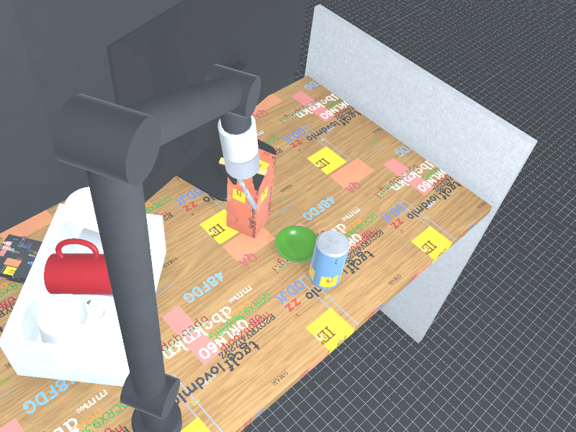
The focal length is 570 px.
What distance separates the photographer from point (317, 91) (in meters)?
1.61

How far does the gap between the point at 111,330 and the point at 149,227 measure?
0.684 ft

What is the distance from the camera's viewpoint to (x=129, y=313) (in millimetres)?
659

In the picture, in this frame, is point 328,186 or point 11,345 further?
point 328,186

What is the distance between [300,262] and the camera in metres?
1.20

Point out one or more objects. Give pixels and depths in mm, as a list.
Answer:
- bowl [296, 243]: 1251 mm
- can [328, 259]: 1103 mm
- box [240, 205]: 1193 mm

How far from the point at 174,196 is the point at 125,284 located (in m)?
0.71

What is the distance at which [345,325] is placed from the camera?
1138mm

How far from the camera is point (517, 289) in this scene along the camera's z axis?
209.4cm

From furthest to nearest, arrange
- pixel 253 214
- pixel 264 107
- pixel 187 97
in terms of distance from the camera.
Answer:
pixel 264 107, pixel 253 214, pixel 187 97

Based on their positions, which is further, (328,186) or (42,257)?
(328,186)

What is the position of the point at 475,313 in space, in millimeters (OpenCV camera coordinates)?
(659, 343, 2011)

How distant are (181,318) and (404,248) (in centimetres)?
51.1

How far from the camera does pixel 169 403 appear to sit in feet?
2.83

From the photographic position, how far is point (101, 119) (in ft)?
1.53

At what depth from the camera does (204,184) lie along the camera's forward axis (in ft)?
4.36

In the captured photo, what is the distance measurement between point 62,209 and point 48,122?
8.56 inches

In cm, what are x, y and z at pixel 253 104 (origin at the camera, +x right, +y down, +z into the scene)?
(-5.1, -16.4, 84.1)
